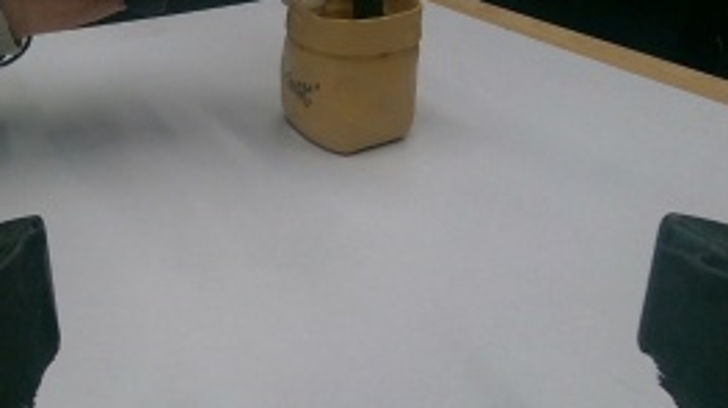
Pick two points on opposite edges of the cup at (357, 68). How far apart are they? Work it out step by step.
Physical span ≈ 7.5 cm
Edges: (281, 63), (413, 72)
Apparent span = √((413 - 281)² + (72 - 63)²) = 132 px
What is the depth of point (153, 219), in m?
0.288
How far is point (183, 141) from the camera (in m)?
0.355
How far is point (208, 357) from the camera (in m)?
0.215
